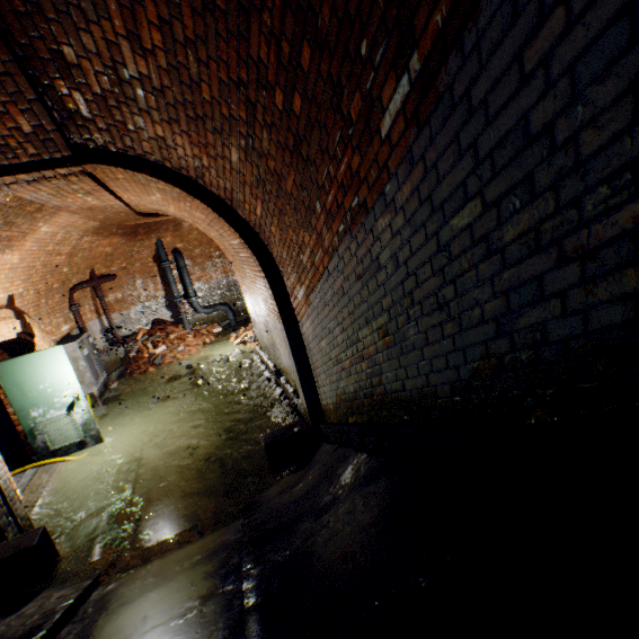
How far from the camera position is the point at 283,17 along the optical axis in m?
2.07

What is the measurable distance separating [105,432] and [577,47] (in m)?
9.74

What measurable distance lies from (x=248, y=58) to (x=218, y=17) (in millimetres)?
276

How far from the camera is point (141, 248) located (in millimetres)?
12020

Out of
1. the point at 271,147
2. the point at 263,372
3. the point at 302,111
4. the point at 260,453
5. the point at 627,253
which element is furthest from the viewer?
the point at 263,372

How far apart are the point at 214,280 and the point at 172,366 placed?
13.3 ft

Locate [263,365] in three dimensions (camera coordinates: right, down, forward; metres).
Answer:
(-1.44, 1.18, 9.31)

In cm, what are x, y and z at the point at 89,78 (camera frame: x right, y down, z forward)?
(-195, -205, 306)

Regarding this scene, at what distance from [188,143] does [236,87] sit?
1.11m

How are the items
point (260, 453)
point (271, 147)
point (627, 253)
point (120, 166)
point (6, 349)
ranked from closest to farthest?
point (627, 253), point (271, 147), point (120, 166), point (260, 453), point (6, 349)

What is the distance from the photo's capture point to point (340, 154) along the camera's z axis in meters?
2.33

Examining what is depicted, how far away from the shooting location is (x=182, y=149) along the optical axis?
148 inches

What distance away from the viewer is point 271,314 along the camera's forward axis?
268 inches

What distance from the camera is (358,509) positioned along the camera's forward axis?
256 centimetres

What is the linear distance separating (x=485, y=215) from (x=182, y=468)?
6847 millimetres

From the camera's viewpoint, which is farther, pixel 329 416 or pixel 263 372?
pixel 263 372

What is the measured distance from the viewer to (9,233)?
5.61 metres

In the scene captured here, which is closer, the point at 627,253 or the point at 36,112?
the point at 627,253

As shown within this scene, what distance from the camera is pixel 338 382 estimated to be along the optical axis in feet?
13.6

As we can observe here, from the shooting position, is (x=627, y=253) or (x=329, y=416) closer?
(x=627, y=253)

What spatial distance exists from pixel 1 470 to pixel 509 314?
6.48 metres

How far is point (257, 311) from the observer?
8394mm

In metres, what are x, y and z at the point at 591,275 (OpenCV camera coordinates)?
(0.88, -0.14, 1.14)
